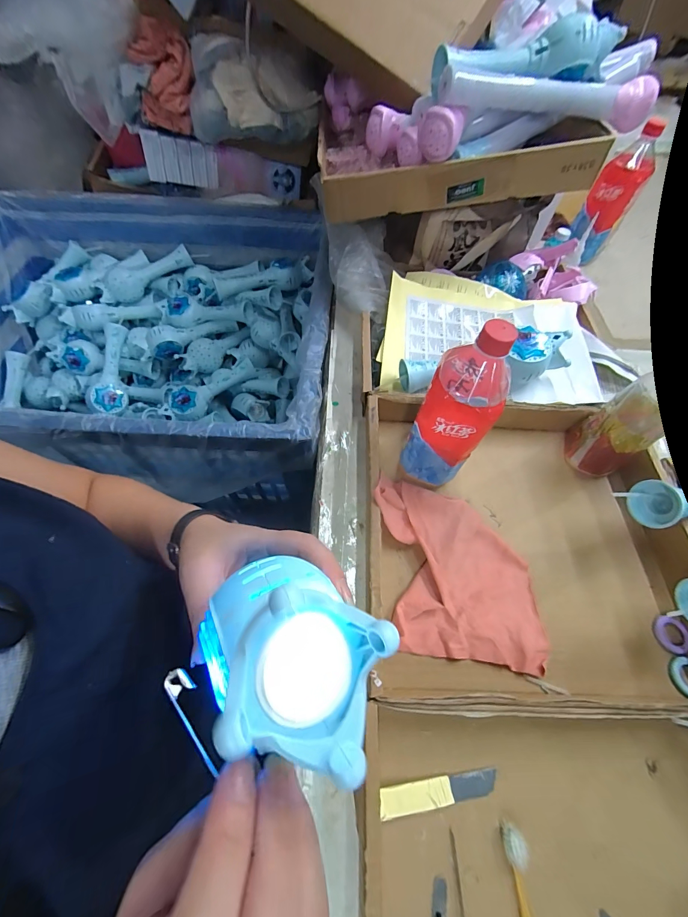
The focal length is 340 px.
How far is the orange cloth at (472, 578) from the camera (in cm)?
38.5
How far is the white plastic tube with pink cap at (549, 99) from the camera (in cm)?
45.7
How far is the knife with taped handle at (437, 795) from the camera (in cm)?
30.6
